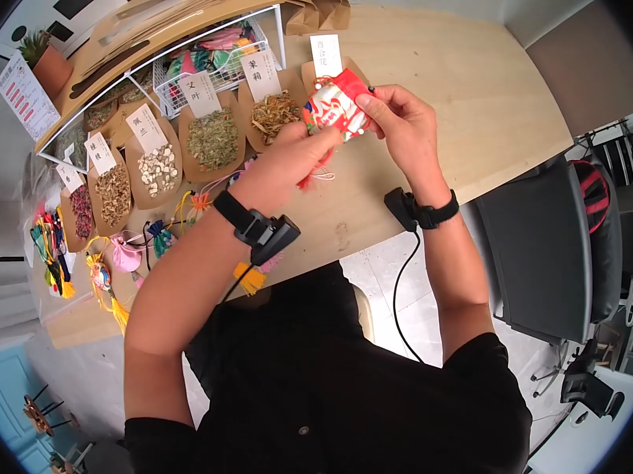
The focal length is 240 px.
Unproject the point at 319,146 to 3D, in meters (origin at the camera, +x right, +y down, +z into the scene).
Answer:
(0.004, -0.099, 0.253)

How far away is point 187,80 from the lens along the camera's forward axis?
0.30 metres

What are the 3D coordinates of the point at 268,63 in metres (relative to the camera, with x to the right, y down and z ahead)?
(-0.083, -0.304, 0.339)

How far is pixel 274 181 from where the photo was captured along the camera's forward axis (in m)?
0.24

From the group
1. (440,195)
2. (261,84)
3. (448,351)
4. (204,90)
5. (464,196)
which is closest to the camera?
(440,195)

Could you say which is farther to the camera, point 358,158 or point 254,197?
point 358,158

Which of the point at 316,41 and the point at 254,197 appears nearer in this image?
the point at 254,197

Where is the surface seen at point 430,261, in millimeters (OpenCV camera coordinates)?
(176, 39, 344)

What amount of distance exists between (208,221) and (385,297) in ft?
3.45

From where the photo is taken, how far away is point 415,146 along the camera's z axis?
0.812 ft

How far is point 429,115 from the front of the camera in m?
0.24

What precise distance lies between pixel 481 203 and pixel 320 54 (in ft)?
3.45

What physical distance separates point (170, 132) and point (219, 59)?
0.17 m

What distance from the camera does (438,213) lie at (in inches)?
11.26

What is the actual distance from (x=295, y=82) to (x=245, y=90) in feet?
0.31

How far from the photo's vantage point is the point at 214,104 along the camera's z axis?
371 millimetres

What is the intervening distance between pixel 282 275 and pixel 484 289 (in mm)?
330

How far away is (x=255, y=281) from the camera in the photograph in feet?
1.28

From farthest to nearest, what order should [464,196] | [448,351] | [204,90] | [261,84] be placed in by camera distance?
[464,196] → [261,84] → [204,90] → [448,351]

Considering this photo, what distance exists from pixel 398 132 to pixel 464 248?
0.601 ft

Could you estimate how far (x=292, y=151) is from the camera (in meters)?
0.24

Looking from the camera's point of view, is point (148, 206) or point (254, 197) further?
point (148, 206)

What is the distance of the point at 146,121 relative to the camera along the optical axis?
34.5cm
